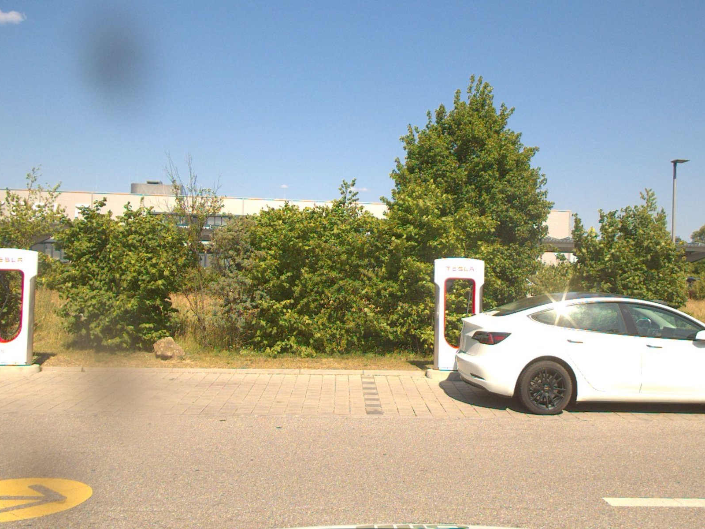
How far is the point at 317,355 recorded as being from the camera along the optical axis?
13.2 metres

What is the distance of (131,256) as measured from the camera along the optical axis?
13722mm

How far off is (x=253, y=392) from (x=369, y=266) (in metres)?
4.67

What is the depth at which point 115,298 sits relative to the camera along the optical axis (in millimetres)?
13138

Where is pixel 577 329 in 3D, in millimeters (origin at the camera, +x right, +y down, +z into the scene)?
(2840, 773, 8884)

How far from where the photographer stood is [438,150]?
16093mm

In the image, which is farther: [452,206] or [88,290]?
[452,206]

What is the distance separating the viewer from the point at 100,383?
10.2m

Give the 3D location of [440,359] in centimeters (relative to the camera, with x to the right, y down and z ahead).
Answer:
(139, 142, 1116)

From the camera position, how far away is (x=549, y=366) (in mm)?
8710

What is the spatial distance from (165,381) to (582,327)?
5.97 meters

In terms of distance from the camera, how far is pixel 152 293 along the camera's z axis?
1378 cm

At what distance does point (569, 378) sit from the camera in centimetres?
872

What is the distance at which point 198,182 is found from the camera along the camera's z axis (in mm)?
13653

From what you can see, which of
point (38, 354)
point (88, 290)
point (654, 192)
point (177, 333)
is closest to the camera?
point (38, 354)

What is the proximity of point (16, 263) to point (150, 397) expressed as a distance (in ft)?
11.1

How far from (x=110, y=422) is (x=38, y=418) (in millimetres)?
912

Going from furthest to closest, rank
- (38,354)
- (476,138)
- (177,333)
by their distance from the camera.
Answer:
(476,138)
(177,333)
(38,354)

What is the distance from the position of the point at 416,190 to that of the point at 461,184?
1101mm

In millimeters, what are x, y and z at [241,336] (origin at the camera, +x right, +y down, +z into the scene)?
(-2161, 1331, 13934)

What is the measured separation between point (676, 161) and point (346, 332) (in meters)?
14.9

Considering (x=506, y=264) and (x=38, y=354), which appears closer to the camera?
(x=38, y=354)

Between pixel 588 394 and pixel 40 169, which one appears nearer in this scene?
pixel 588 394
